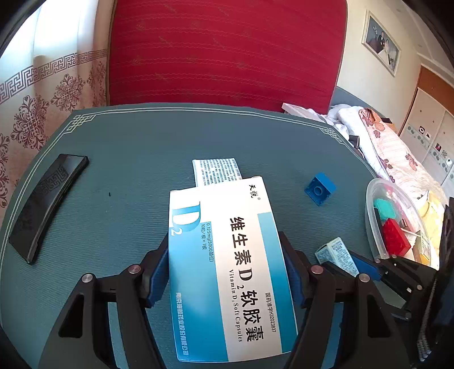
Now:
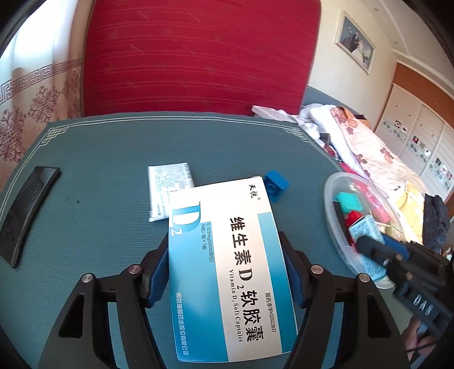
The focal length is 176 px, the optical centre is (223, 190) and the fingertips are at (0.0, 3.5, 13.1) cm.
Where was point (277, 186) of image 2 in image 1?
[325, 189]
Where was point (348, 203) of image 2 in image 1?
[384, 211]
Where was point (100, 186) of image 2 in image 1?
[134, 178]
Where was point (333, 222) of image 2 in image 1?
[374, 228]
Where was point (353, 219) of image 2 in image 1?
[390, 227]
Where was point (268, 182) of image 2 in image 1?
[315, 185]
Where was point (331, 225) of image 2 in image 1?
[373, 231]
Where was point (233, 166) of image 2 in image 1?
[278, 165]
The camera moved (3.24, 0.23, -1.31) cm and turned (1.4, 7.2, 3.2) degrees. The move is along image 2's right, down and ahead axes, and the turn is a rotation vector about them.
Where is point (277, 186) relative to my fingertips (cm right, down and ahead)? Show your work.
Match in image 1: (325, 189)
Lens distortion: too large to triangulate
Estimated depth: about 22.0 cm
Right of the camera: about 6.9 cm
Down from the camera: about -0.5 cm
From the fingertips = (right, down, depth) - fingertips = (6.9, -0.5, 22.0) - (0.0, 3.5, 13.1) = (6.9, -4.0, 8.9) cm
Would the fingertips close on that exact spot? no
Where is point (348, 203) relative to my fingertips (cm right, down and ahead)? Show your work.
Match in image 1: (384, 211)
Lens distortion: too large to triangulate
Estimated depth: about 24.9 cm
Right of the camera: about 21.8 cm
Down from the camera: about 2.4 cm
From the fingertips = (right, down, depth) - fingertips = (21.8, 2.4, 24.9) - (0.0, 3.5, 13.1) = (21.8, -1.1, 11.8) cm
Would the fingertips close on that exact spot? no
